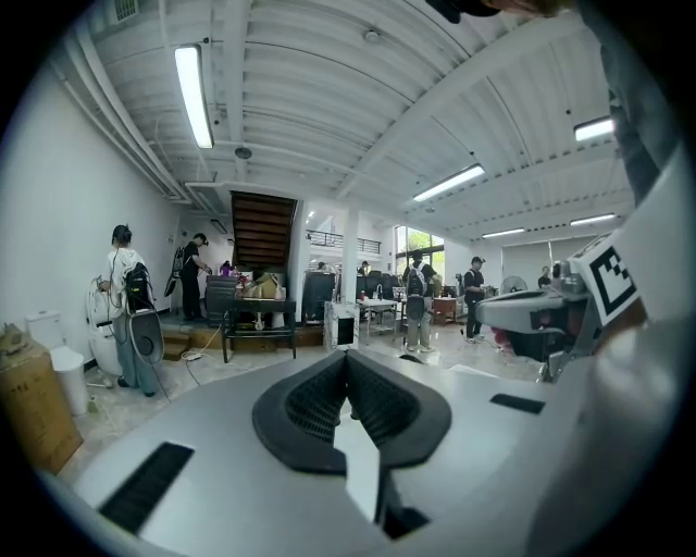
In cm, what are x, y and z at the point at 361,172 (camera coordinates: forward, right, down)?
(203.1, 19.3, -139.6)

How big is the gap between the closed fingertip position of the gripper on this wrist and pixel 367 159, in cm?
236.0

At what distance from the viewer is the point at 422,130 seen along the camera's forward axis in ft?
4.55

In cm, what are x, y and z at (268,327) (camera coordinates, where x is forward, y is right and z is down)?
(227.3, -120.1, 81.6)

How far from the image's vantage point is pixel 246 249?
3551 mm

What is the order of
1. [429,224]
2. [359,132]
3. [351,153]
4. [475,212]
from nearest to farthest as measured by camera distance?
[359,132] → [351,153] → [475,212] → [429,224]

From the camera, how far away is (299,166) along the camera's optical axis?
2.17m

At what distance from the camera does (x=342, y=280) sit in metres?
3.03

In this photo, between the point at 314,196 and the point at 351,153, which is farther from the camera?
the point at 314,196

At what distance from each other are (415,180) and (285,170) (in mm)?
2104

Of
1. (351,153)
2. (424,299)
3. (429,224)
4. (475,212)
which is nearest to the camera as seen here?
(351,153)

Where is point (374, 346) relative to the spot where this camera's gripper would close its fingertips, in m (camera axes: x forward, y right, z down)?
(2.627, 0.472, 1.228)

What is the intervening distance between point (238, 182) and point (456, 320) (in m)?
6.05

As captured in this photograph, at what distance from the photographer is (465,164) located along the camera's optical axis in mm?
1796

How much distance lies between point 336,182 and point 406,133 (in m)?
1.49

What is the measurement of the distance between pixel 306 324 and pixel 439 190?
3058mm

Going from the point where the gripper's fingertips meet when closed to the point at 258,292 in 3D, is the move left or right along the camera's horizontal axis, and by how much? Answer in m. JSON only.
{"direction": "left", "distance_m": 1.321}

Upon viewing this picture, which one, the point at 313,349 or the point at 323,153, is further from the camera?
the point at 313,349

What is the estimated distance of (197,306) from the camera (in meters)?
2.16

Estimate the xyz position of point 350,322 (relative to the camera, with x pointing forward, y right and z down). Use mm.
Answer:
(2447, 49, 742)

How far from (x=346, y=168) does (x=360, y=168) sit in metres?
0.22

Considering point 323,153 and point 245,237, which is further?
point 245,237

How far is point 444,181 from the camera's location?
1859 millimetres

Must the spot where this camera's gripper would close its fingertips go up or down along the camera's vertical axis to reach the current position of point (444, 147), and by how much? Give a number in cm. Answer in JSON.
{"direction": "up", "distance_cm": 165.1}

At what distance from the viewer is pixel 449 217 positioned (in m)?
3.66

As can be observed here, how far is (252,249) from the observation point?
3626mm

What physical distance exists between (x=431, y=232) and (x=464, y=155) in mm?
2715
